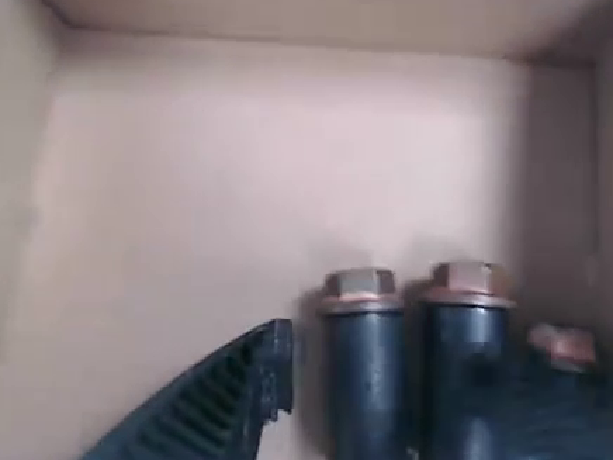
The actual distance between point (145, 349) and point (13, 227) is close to 4.3 cm.
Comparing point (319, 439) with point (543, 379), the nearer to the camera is point (543, 379).
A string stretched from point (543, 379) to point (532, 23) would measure 8.3 cm.
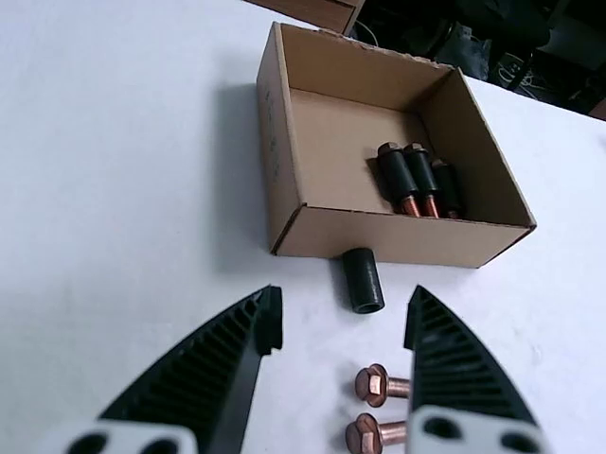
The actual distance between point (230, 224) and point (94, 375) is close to 9.8 cm.
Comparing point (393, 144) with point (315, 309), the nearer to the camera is point (315, 309).
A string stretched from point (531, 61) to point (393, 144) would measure 143.0 cm.
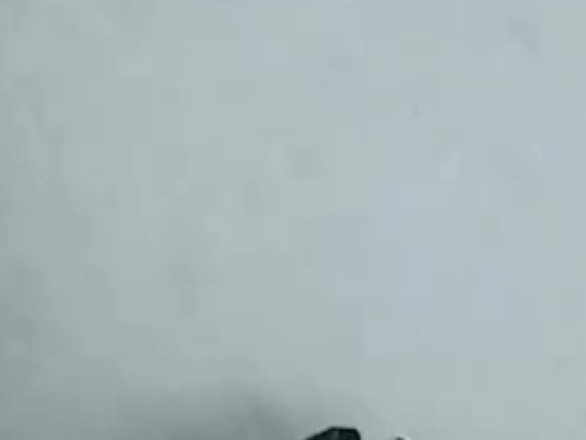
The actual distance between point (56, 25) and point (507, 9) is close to 6.8 cm.
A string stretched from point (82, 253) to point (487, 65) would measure 6.7 cm.
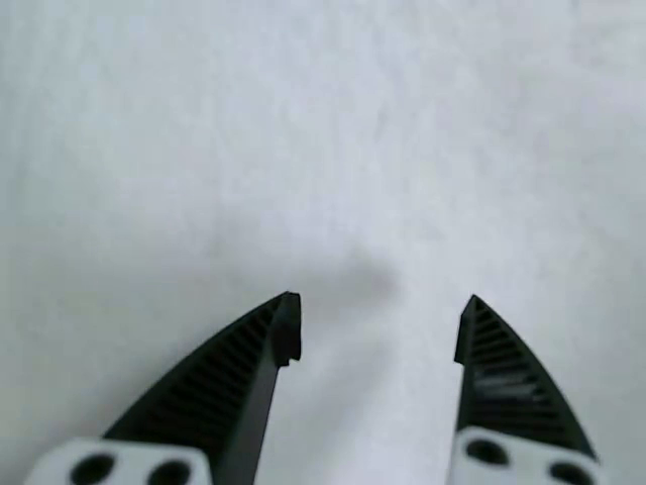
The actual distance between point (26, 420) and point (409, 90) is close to 15.5 cm.
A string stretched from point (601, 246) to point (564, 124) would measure 4.4 cm.
